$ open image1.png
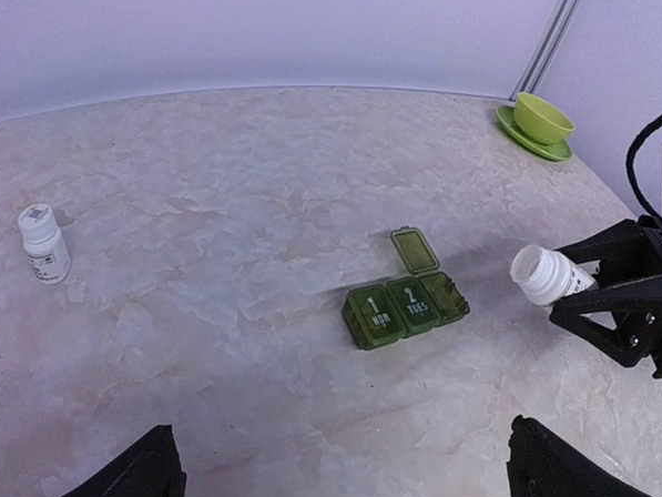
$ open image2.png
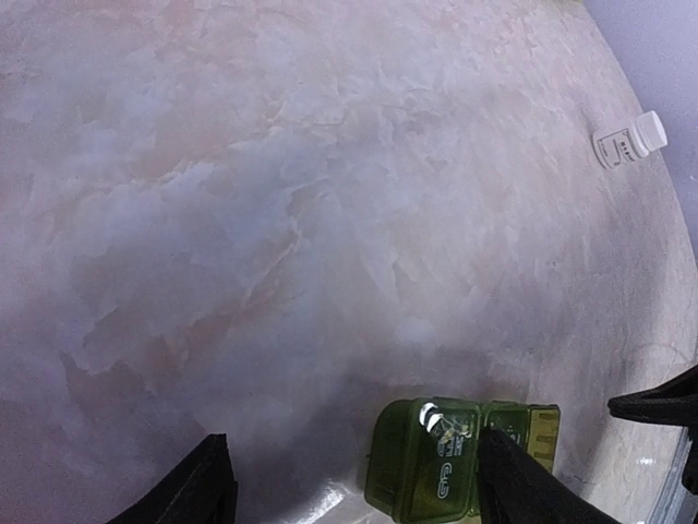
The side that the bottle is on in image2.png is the right.
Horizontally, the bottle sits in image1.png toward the left.
